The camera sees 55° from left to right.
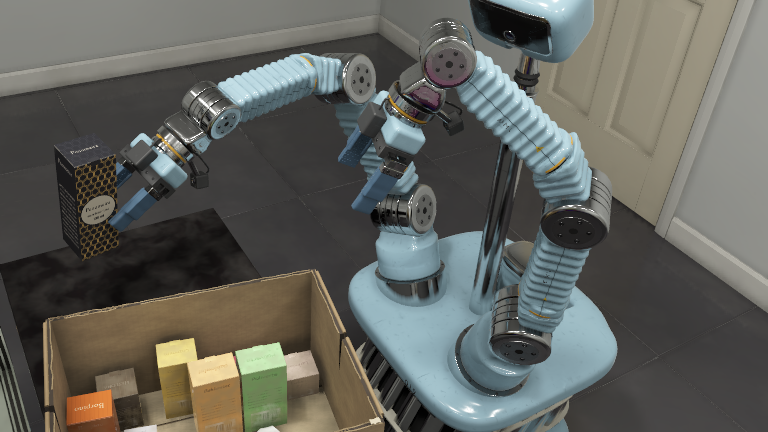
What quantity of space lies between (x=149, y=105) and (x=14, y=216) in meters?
0.875

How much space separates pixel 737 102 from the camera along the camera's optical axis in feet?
7.584

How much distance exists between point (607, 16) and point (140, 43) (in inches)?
81.23

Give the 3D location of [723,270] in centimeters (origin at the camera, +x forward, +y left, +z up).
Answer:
(250.5, -115.6, -18.6)

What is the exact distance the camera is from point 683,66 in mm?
2448

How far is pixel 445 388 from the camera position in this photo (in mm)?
1439

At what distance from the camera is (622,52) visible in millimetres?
2653

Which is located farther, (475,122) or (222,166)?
(475,122)

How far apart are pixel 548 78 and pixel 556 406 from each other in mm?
1699

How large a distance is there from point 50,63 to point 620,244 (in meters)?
2.505

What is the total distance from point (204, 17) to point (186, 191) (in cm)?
115.5

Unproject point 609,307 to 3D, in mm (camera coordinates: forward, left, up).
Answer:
(2368, -725, -294)

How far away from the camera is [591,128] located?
9.452ft

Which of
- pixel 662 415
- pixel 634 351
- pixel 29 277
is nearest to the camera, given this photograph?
pixel 29 277

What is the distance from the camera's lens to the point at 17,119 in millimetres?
3037

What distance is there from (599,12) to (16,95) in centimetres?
244.8

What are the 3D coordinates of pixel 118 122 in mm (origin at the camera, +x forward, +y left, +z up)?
(3076, 1110, 391)

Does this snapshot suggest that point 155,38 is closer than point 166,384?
No

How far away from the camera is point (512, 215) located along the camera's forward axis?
2.741 meters

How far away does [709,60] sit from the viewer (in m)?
2.360

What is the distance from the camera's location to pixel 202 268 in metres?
1.342

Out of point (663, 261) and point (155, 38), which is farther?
point (155, 38)

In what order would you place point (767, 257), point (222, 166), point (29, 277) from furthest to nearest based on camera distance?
point (222, 166) → point (767, 257) → point (29, 277)
